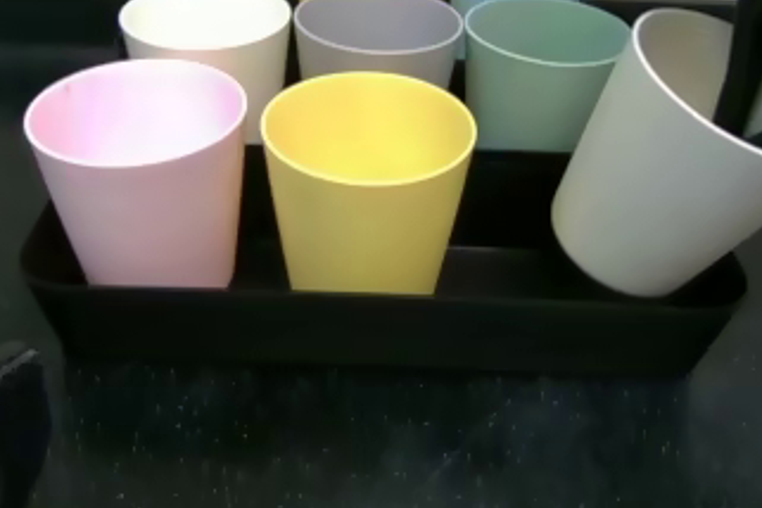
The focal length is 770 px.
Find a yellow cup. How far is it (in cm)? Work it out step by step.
Pixel: (371, 134)
Edge pixels: (363, 289), (371, 71)
Apparent size = sqrt((371 - 363)^2 + (289 - 71)^2) = 218 px
Actual size: about 8.3 cm
Depth = focal length * actual size / apparent size = 770 * 8.3 / 218 = 29.3 cm
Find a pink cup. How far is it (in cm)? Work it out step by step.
Pixel: (134, 124)
Edge pixels: (135, 62), (135, 283)
Apparent size = 283 - 62 = 221 px
Actual size: about 8.5 cm
Depth = focal length * actual size / apparent size = 770 * 8.5 / 221 = 29.6 cm
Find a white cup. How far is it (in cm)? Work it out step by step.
Pixel: (670, 191)
Edge pixels: (601, 96), (751, 234)
Apparent size = sqrt((751 - 601)^2 + (234 - 96)^2) = 204 px
Actual size: about 6.5 cm
Depth = focal length * actual size / apparent size = 770 * 6.5 / 204 = 24.5 cm
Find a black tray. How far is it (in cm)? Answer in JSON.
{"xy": [518, 314], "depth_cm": 26.6}
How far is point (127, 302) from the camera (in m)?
0.27
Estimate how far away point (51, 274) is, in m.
0.29
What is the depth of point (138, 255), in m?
0.27
